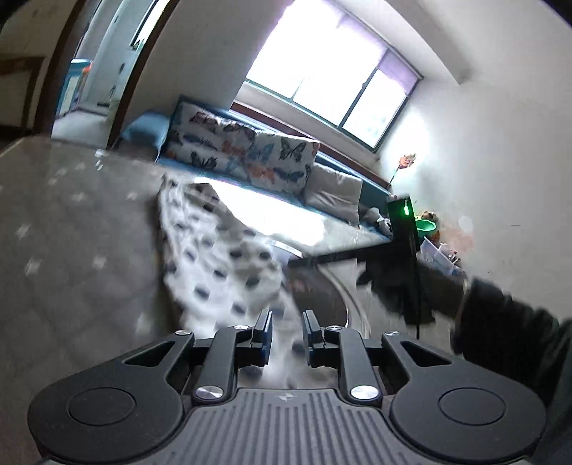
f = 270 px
| depth at the trousers at pixel <222, 258> | 37.0 centimetres. |
| the surface at <439, 286> → the trousers at pixel <222, 258> length | 30.3 centimetres. |
| the surface at <145, 114> or the surface at <439, 286> farther away | The surface at <145, 114>. |
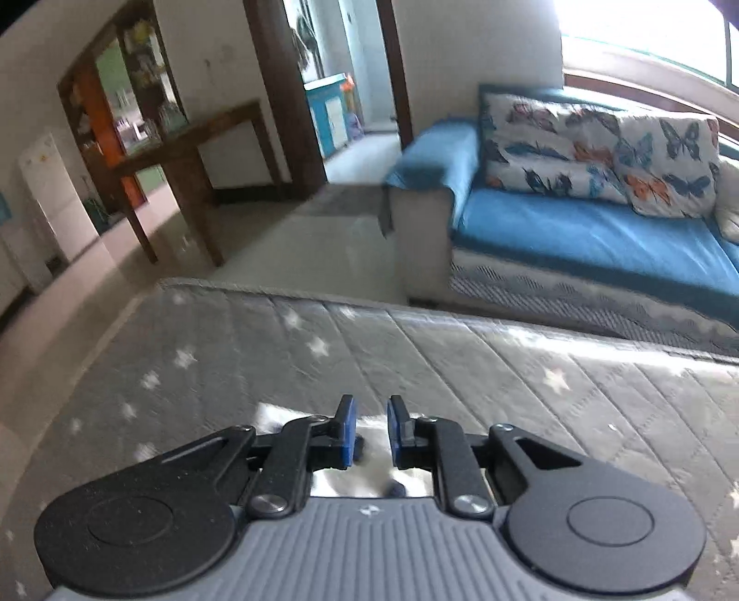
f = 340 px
| depth at the blue sofa at pixel <577, 230> | 92.0 centimetres. |
| the wooden table at pixel <184, 152> → the blue sofa at pixel <577, 230> length | 178.4 centimetres. |
| the mattress at pixel <415, 359> or the wooden table at pixel <184, 152> farther away | The wooden table. |
